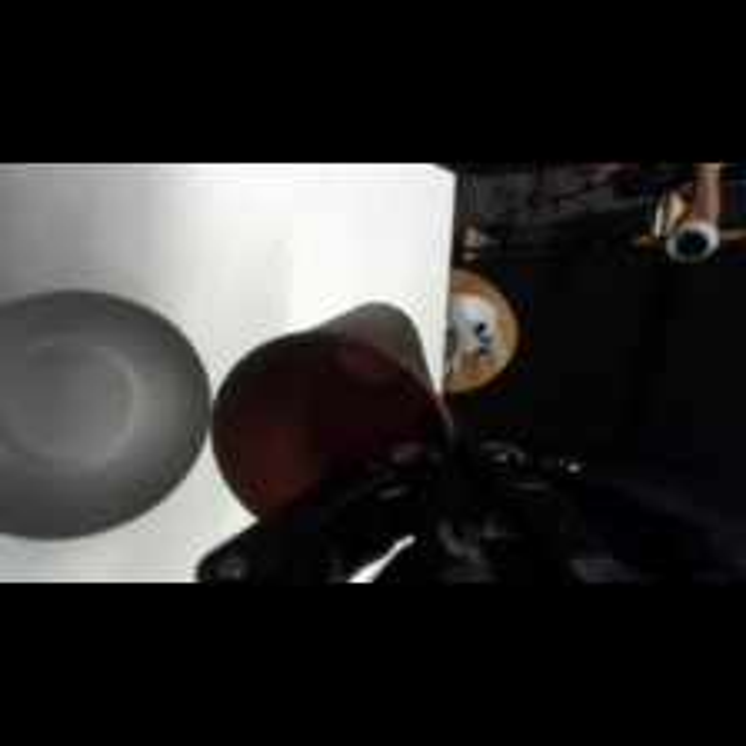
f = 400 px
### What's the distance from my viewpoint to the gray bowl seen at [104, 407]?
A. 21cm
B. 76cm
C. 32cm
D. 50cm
C

